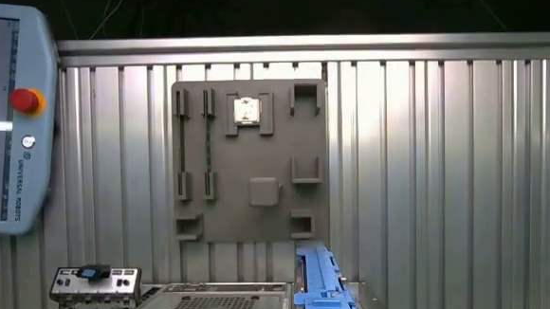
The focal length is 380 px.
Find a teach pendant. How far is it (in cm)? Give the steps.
Pixel: (14, 117)
Endpoints: (24, 7), (24, 233)
Size in the image = 233 - 7 = 226 px
Physical size ≈ 29.0 cm
Depth = focal length × physical size / size in the image = 380 × 29.0 / 226 = 48.8 cm
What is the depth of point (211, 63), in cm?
51.1
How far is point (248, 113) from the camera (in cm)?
49.1
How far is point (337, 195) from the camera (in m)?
0.51
